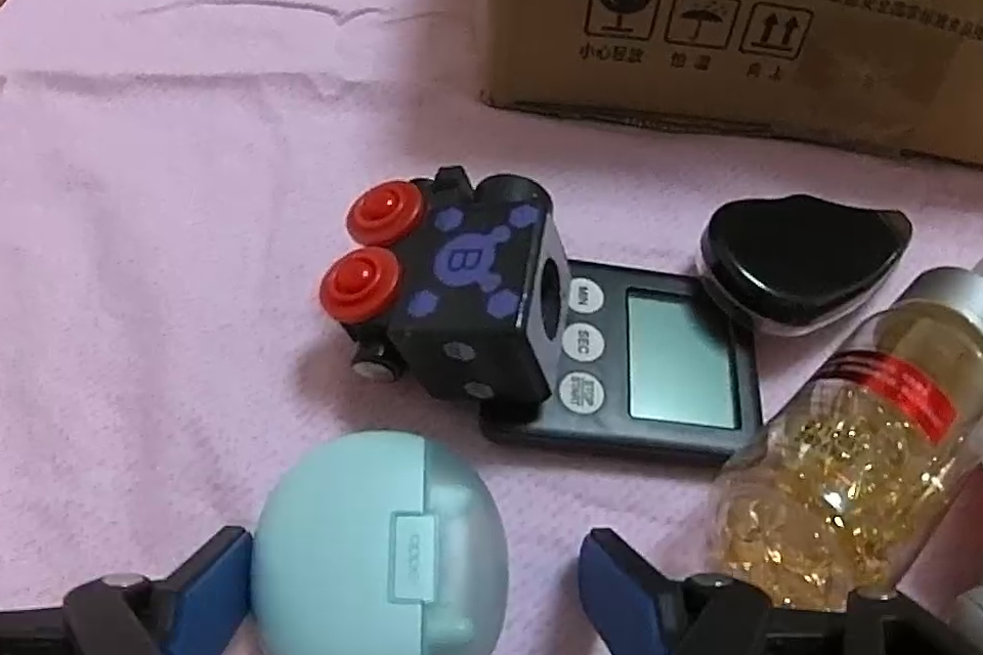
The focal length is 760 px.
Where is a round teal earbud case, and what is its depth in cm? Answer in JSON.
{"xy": [379, 576], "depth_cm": 13.1}
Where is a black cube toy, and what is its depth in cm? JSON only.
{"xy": [451, 290], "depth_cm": 15.3}
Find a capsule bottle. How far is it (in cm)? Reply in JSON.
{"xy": [860, 433], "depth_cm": 13.2}
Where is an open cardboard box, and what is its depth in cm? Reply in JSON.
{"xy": [788, 13], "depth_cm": 18.5}
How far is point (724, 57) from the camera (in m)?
0.202
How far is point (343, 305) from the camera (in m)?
0.164
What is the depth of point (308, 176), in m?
0.214
